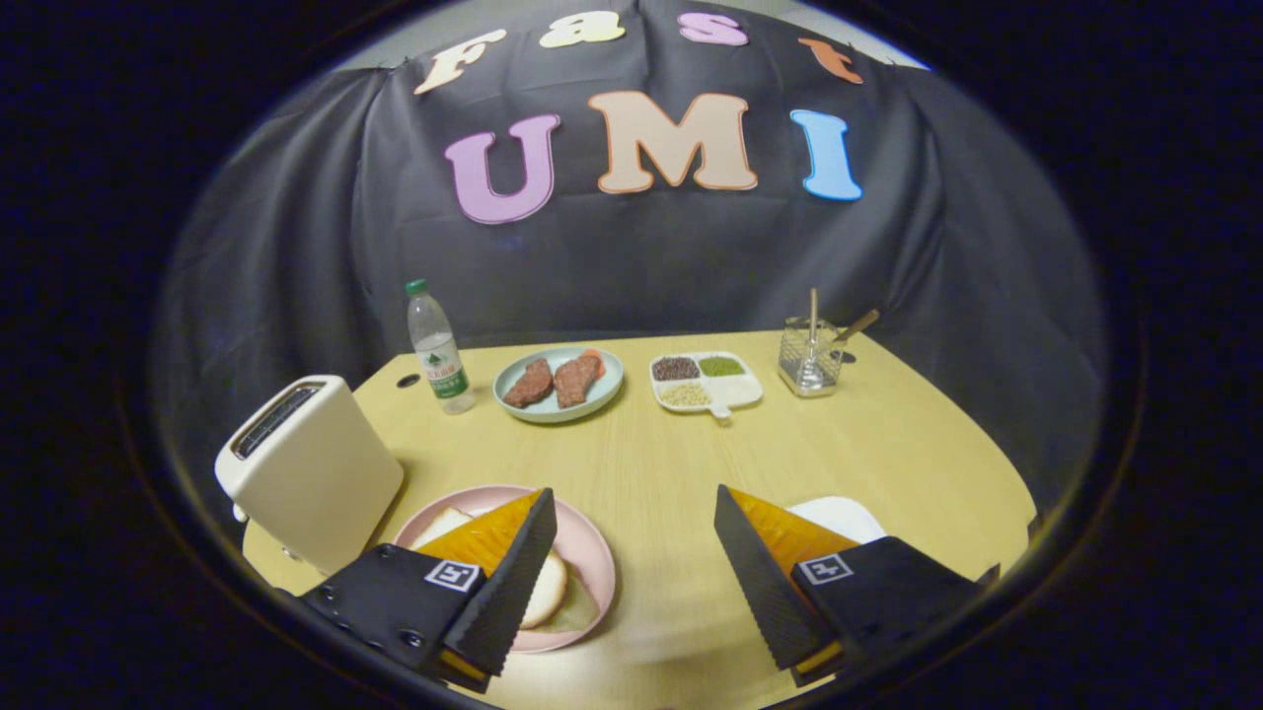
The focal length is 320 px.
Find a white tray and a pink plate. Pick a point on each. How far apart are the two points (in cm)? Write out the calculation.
White tray: at (734, 390), depth ≈ 46.3 cm
Pink plate: at (580, 545), depth ≈ 23.9 cm
Offset across the image ≈ 23.6 cm
Depth offset = 46.3 - 23.9 = 22.4 cm
Total distance = √(offset across the image² + depth offset²) = √(23.6² + 22.4²) = 32.5 cm
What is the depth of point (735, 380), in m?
0.487
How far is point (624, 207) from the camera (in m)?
0.619
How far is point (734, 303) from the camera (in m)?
0.733
